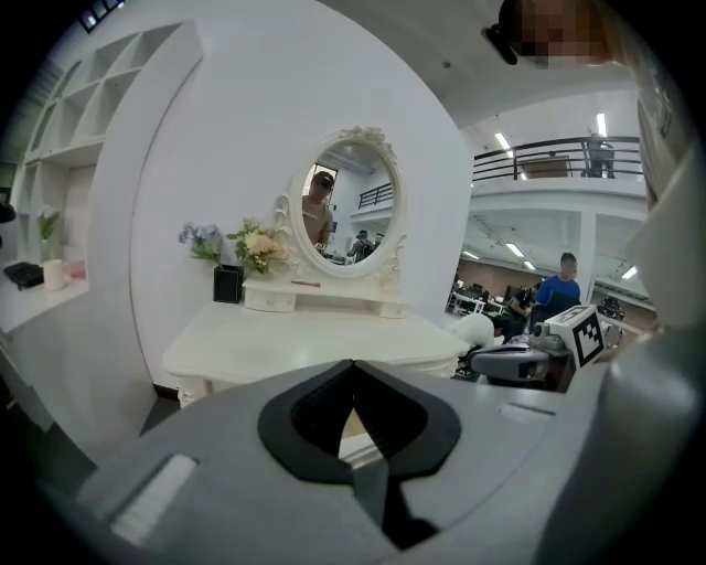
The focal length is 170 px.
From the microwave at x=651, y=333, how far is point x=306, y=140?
not in the image

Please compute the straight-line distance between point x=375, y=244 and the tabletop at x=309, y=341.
578 millimetres

